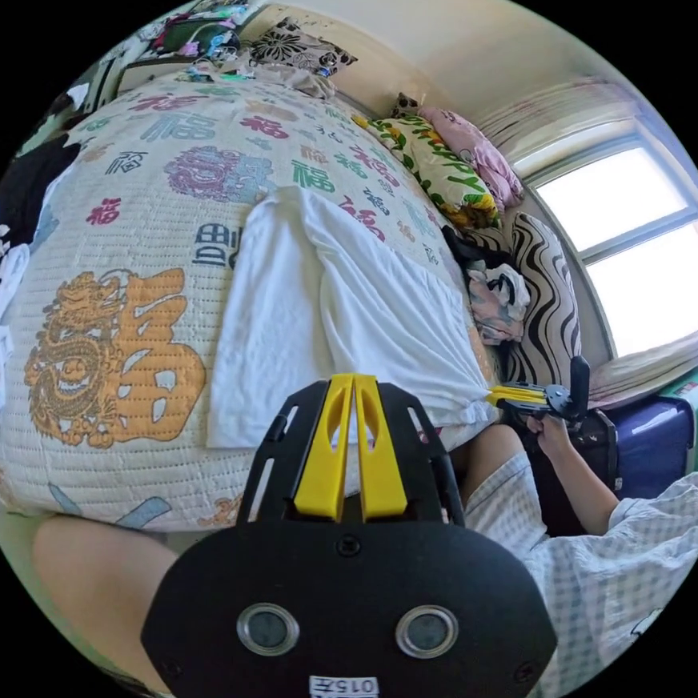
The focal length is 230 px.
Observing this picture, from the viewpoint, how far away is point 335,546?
4.2cm

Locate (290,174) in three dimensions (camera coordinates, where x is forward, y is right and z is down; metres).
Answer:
(0.343, -0.109, -0.327)

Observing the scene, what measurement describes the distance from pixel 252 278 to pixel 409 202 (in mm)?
667

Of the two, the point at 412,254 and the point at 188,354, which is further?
the point at 412,254

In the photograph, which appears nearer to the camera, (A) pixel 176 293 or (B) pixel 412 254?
(A) pixel 176 293

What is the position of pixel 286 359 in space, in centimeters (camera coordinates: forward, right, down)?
(22.7, -6.5, 1.1)

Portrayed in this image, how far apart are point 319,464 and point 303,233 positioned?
304 millimetres

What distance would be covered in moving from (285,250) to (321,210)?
0.101 m

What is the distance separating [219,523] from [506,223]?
1.638m

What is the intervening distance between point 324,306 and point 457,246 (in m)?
0.715

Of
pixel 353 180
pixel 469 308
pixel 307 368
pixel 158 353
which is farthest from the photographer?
pixel 469 308

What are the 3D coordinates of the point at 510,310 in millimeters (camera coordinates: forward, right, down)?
(630, 532, -140)

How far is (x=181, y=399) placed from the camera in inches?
6.18

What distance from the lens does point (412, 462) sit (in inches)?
2.72

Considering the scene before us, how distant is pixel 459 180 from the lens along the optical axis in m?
0.846

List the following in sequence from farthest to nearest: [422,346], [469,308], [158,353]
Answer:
1. [469,308]
2. [422,346]
3. [158,353]

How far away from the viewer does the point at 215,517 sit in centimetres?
14.5

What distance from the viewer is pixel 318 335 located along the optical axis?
26.2 centimetres

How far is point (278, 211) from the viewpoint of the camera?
290 mm

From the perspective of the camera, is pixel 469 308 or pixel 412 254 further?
pixel 469 308

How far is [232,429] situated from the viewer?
167 mm

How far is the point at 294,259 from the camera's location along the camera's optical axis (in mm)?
271

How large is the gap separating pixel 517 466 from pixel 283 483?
21.60 inches
